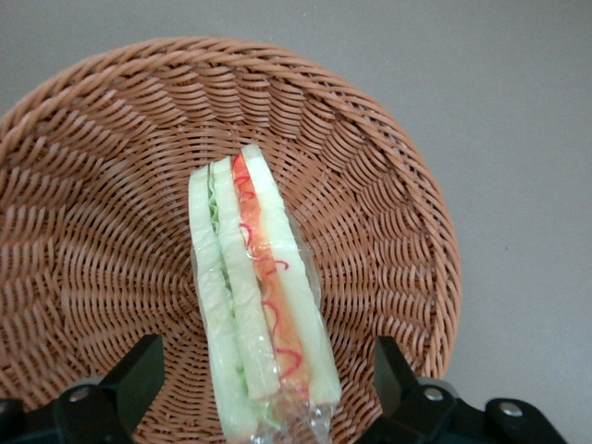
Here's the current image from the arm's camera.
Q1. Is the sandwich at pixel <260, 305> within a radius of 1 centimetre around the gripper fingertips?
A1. No.

